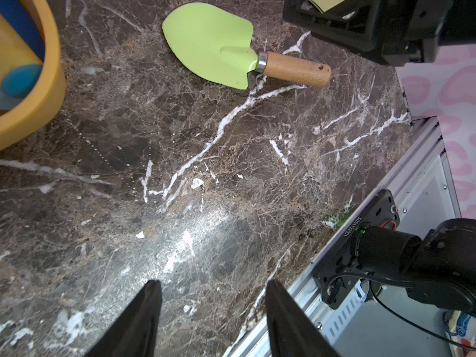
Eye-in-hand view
Is the gripper pointing at the storage box at x=11, y=130 tightly enough, meaning within 0.05 m? Answer: no
How far ahead of the fingertips is the storage box at x=11, y=130, measured along the gripper's pointing direction? [metres] Answer: roughly 0.043 m
